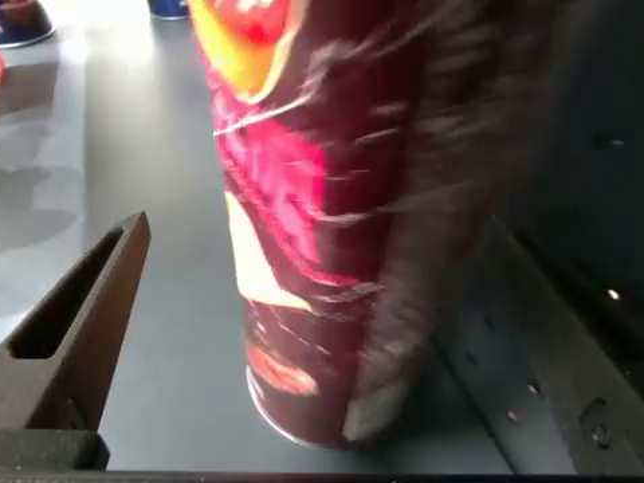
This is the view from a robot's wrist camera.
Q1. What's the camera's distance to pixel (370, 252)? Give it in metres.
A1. 0.086 m

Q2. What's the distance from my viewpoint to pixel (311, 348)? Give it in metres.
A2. 0.114 m

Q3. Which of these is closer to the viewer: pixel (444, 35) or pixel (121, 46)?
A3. pixel (444, 35)

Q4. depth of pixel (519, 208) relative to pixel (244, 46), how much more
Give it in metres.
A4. 0.058 m

